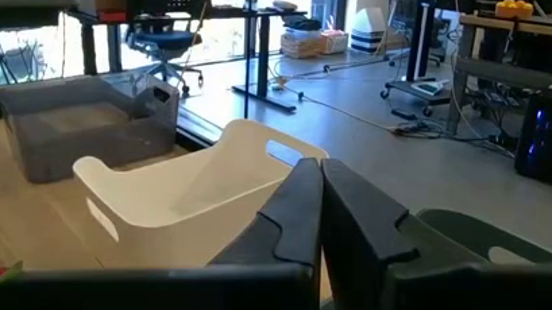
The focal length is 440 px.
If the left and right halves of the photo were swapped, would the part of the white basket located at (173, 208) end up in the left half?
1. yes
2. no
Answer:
2.
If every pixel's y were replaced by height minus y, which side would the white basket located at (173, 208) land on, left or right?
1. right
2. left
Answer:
2.
